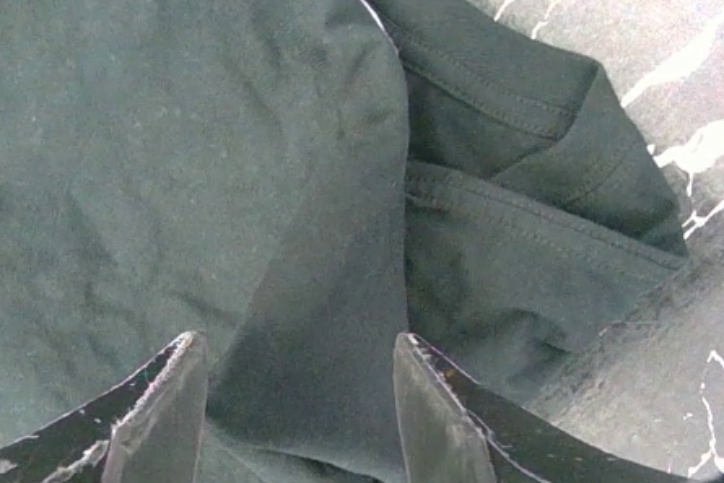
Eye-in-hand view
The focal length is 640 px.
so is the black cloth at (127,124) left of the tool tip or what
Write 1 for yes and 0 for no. 1
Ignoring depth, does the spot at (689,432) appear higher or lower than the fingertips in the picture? lower
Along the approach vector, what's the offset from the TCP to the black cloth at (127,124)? 0.098 m
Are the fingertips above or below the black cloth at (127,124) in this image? below
